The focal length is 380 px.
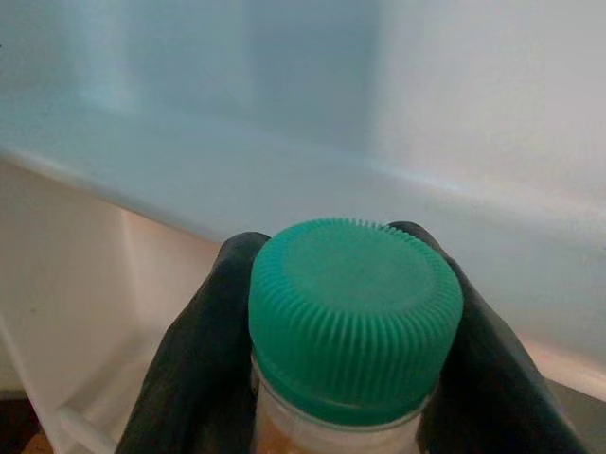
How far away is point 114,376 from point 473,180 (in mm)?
309

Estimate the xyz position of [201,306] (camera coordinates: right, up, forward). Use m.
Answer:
(-0.017, -0.014, 0.063)

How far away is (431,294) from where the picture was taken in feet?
0.20

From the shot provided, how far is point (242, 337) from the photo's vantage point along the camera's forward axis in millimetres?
59

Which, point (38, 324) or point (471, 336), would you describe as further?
point (38, 324)

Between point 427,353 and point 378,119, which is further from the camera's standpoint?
point 378,119

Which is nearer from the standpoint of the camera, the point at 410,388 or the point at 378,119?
the point at 410,388

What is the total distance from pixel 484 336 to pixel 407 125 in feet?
0.30

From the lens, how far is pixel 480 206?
13.3 centimetres

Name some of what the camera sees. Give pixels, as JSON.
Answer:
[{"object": "teal ribbed cap", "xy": [356, 318]}]

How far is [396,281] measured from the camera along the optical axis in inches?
2.43

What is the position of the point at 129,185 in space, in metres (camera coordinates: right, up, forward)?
(-0.061, 0.013, 0.133)

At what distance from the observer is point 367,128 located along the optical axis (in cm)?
14.2

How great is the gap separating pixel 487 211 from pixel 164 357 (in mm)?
115

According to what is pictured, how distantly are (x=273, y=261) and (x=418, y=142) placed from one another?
0.09m

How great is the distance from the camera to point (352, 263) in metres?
0.07

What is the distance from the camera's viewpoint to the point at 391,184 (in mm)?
143

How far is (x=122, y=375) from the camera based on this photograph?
1.031ft
